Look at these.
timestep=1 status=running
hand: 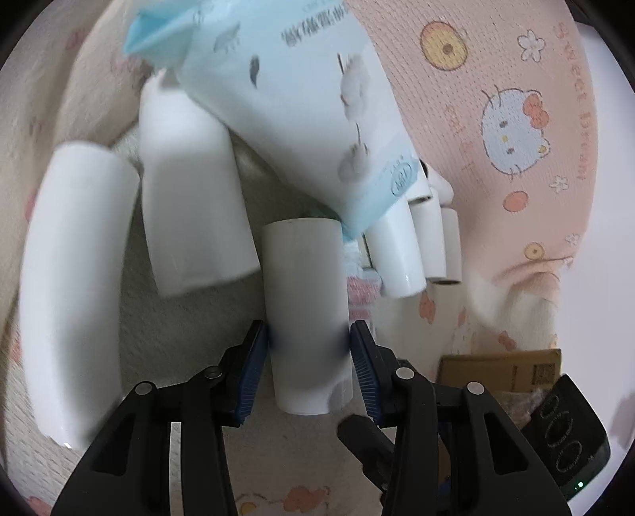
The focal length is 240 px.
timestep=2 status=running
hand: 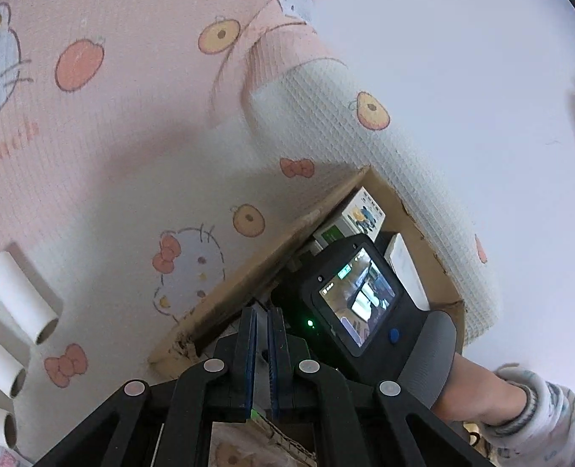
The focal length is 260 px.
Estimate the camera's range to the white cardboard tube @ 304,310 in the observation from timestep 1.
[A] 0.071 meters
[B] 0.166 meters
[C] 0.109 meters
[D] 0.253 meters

C

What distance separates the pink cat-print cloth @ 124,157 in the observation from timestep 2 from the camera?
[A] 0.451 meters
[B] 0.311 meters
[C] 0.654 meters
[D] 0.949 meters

B

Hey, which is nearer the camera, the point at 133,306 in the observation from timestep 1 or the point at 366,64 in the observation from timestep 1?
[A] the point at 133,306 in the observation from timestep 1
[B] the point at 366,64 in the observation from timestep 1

B

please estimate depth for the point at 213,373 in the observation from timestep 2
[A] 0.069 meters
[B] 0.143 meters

A

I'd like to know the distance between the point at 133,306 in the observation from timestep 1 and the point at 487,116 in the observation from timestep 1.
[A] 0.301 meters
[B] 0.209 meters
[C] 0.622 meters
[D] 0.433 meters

D

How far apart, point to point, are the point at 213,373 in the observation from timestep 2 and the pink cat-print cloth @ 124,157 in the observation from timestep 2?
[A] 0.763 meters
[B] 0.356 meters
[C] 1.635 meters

B

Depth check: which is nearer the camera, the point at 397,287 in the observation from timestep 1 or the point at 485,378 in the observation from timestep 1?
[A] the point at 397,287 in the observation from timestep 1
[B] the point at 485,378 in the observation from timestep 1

A

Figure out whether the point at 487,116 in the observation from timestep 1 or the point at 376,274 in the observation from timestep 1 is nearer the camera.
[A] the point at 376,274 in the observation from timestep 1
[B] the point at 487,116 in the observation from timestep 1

A

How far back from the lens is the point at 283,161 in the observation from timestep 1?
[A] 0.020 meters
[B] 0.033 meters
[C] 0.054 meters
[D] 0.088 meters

D

